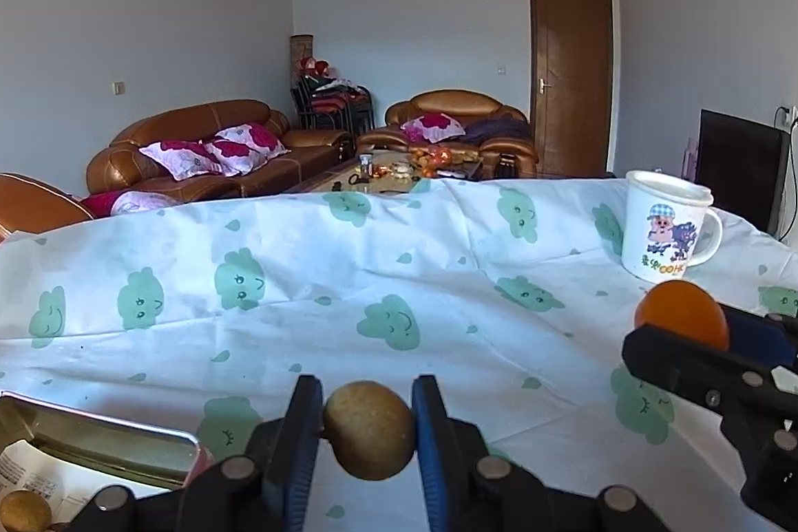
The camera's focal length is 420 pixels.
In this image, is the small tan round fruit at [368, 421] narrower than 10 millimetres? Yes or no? no
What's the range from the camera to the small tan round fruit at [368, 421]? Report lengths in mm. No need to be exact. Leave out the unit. 100
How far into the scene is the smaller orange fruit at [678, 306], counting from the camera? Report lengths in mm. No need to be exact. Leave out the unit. 114
